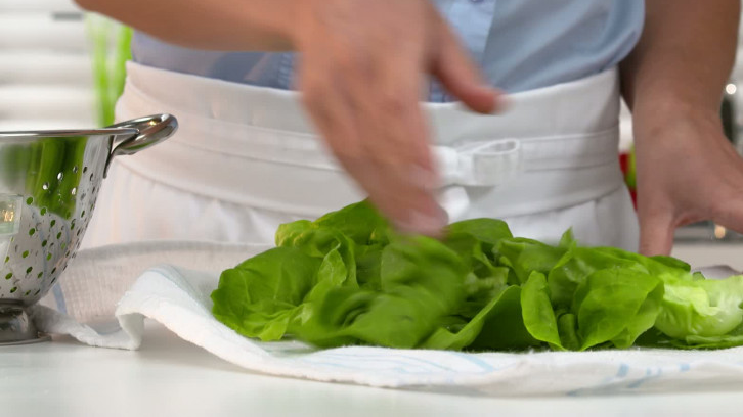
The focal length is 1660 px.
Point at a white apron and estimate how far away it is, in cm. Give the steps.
Location: (296, 174)
Edge pixels: (112, 166), (615, 161)
Apparent span = √((615 − 112)² + (166 − 161)²) = 503 px
Actual span ≈ 39.5 cm
Distance = focal length × actual span / apparent span = 1660 × 39.5 / 503 = 130.4 cm
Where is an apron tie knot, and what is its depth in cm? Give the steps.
Location: (479, 163)
Edge pixels: (438, 168), (520, 157)
Apparent span = √((520 − 438)² + (168 − 157)²) = 83 px
Actual span ≈ 6.3 cm
Distance = focal length × actual span / apparent span = 1660 × 6.3 / 83 = 126.0 cm
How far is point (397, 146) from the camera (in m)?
0.821
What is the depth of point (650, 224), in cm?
130.9
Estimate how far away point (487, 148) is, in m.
1.271
